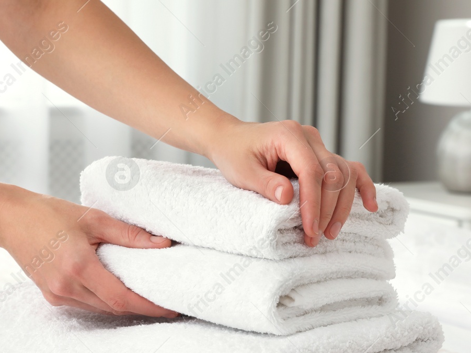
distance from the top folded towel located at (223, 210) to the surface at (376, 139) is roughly 256.2 cm
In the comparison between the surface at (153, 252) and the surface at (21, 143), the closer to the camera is the surface at (153, 252).
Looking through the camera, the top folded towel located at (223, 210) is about 96.1 cm away.
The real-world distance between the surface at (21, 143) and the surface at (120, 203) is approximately 207.2 cm.
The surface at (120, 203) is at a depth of 104.3 cm.
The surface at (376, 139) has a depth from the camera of 346.5 cm.
